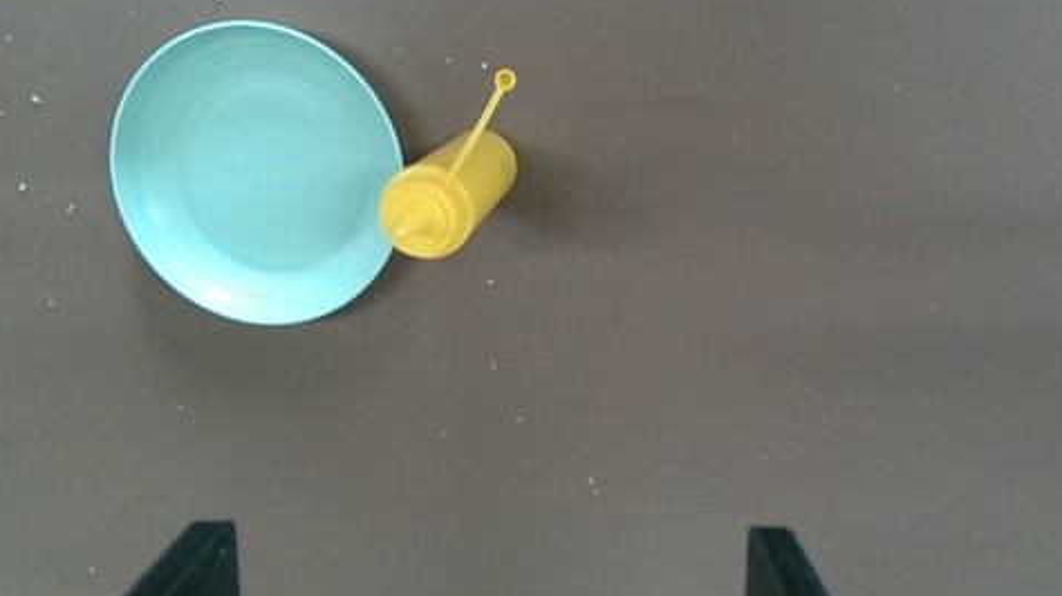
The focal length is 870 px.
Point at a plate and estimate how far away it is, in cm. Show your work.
Location: (256, 157)
Endpoints: (235, 318), (272, 25)
Span in the image = sqrt((272 - 235)^2 + (318 - 25)^2) = 295 px
Real span ≈ 19.7 cm
Distance = focal length * real span / span in the image = 870 * 19.7 / 295 = 58.1 cm
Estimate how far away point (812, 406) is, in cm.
58.0
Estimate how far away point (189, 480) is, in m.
0.647
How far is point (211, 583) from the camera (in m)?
0.138
